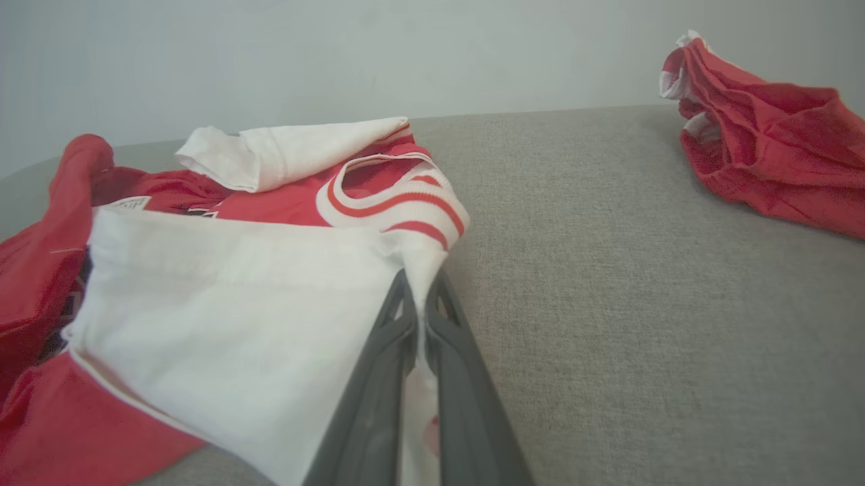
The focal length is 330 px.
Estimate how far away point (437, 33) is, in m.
0.43
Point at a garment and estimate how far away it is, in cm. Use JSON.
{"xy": [773, 133], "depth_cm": 16.2}
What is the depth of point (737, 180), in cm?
18.1
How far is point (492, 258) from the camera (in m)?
0.18
